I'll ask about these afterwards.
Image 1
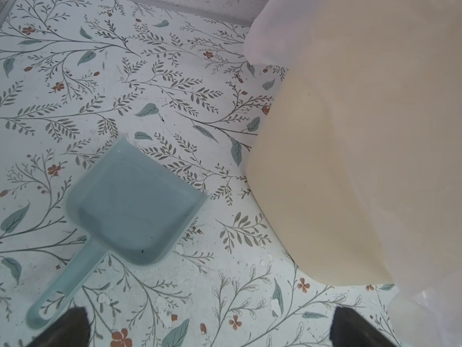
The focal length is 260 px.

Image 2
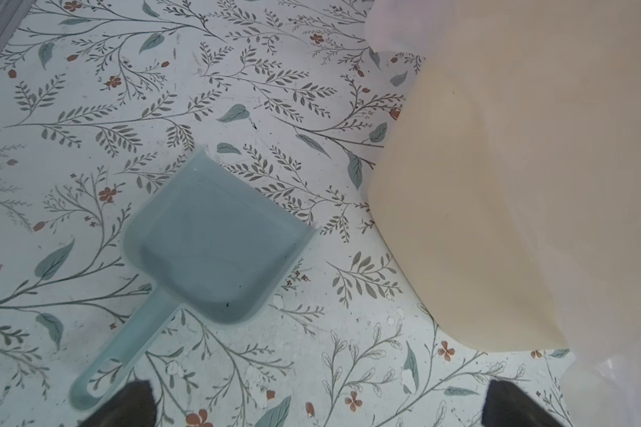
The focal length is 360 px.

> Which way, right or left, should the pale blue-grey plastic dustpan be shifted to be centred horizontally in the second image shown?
right
